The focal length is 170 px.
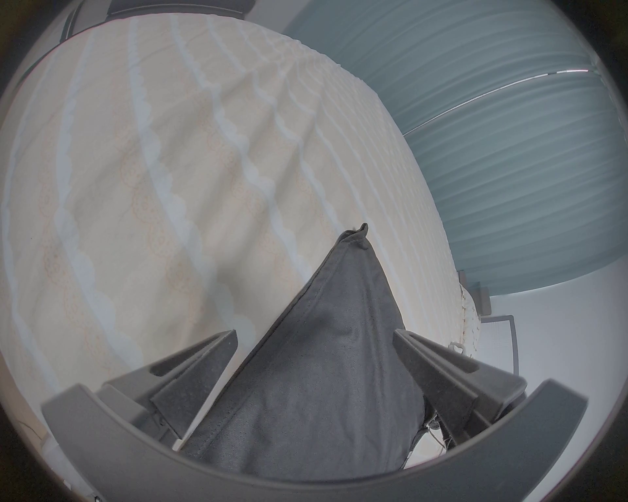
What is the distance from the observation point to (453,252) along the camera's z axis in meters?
1.26

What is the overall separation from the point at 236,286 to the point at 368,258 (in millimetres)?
175

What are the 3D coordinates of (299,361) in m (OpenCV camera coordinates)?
(-0.012, 0.096, 0.131)

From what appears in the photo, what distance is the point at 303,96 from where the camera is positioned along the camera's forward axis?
0.22 metres

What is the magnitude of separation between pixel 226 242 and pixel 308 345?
0.11 meters

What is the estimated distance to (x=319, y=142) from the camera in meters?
0.22

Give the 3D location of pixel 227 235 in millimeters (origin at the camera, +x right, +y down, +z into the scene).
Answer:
(-62, -11, 116)

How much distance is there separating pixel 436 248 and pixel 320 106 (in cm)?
66.6

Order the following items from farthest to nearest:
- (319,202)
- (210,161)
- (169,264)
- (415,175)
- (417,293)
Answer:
(415,175)
(417,293)
(319,202)
(210,161)
(169,264)

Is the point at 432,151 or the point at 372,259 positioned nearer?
the point at 372,259

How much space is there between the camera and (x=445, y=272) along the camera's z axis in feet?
2.21

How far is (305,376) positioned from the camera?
130mm

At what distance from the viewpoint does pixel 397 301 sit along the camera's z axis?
269 millimetres

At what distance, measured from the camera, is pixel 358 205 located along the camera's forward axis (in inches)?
9.77

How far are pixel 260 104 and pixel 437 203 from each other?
1.49 m

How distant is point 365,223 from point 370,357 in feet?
0.60

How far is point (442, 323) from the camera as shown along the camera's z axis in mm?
489

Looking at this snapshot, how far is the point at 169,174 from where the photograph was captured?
3.66 inches

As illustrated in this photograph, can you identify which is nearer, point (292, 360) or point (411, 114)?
point (292, 360)

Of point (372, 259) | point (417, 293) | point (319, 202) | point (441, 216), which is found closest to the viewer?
point (319, 202)

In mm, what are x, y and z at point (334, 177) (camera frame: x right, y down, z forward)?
(29, -100, 223)

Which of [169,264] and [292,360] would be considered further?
[292,360]

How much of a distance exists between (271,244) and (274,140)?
0.12 meters
